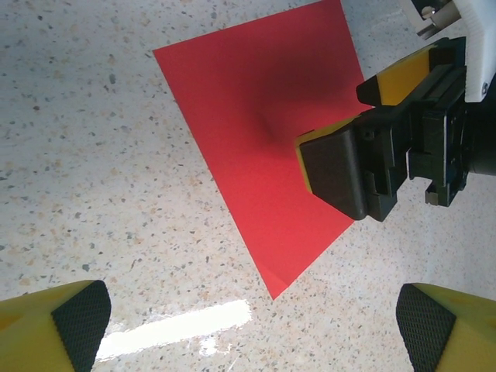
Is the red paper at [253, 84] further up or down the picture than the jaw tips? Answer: up
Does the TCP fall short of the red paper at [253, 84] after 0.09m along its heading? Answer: yes
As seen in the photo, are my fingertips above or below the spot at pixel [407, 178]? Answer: below
